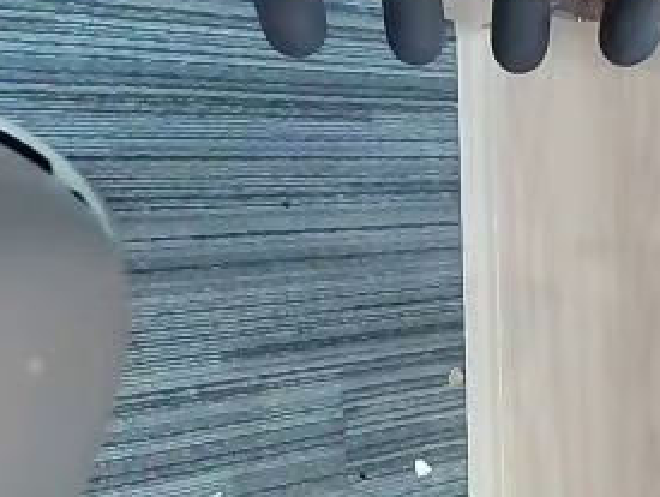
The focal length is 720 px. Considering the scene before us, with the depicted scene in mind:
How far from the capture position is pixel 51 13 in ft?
1.915

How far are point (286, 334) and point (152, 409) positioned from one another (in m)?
0.112

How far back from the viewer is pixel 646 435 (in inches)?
26.67

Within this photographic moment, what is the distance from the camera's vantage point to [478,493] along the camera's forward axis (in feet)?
2.251

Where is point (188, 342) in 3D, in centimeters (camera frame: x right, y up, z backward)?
(-10.6, -7.1, -62.5)

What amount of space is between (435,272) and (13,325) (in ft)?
1.753

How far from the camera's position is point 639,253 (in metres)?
0.666

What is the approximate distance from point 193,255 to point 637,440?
441 millimetres

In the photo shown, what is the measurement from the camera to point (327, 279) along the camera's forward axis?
2.146 ft

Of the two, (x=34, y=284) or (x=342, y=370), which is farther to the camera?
(x=342, y=370)

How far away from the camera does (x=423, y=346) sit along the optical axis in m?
0.684

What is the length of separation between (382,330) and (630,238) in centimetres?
25.1

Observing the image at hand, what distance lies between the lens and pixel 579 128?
0.641 metres

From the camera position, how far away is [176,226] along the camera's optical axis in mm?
617

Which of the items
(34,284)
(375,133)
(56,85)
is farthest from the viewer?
(375,133)

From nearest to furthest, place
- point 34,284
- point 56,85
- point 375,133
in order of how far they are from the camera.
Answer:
point 34,284 → point 56,85 → point 375,133

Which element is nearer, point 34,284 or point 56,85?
point 34,284

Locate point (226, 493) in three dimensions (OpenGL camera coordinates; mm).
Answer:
(-76, -194, -641)

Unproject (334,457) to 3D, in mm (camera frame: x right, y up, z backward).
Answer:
(8, -179, -665)

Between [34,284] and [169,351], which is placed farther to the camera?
[169,351]

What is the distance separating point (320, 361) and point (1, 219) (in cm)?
49.6

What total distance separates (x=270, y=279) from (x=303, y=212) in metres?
0.062

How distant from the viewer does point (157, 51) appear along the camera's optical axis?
605mm
